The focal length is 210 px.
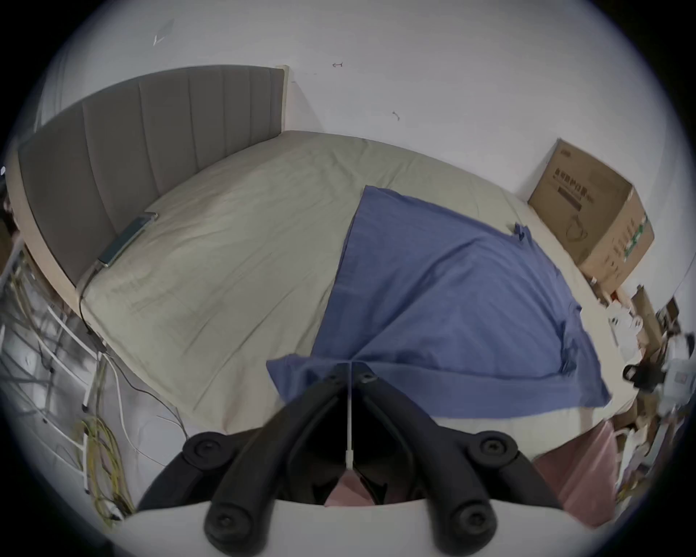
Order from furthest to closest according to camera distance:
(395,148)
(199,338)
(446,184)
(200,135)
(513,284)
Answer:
1. (395,148)
2. (446,184)
3. (200,135)
4. (513,284)
5. (199,338)

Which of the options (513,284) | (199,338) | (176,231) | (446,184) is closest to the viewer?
(199,338)

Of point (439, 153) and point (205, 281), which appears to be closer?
point (205, 281)

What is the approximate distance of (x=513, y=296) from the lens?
30.5 centimetres

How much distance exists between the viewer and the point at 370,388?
0.080 meters

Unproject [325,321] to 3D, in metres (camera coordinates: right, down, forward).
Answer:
(-0.025, 0.046, 0.225)

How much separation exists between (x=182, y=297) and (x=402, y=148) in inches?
42.16

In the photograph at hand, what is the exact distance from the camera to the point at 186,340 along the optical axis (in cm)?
17.7

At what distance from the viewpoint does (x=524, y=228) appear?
53.6cm

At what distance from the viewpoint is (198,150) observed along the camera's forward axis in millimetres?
434

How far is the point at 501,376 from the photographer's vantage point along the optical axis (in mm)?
200

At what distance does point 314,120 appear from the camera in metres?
0.867

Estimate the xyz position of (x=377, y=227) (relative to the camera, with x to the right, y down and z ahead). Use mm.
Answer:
(52, -93, 360)

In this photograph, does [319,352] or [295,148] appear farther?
[295,148]

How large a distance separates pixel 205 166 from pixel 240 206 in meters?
0.357

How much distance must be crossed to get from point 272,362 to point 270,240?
0.622 feet

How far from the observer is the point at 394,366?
0.199m

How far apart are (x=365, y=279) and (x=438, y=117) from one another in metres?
1.006

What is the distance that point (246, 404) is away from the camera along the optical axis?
0.151 metres

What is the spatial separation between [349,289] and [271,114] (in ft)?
3.157

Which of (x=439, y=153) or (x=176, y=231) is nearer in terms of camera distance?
(x=176, y=231)

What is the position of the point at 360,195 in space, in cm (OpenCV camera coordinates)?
(2.8, -18.9, 43.7)

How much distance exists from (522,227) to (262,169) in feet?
2.730
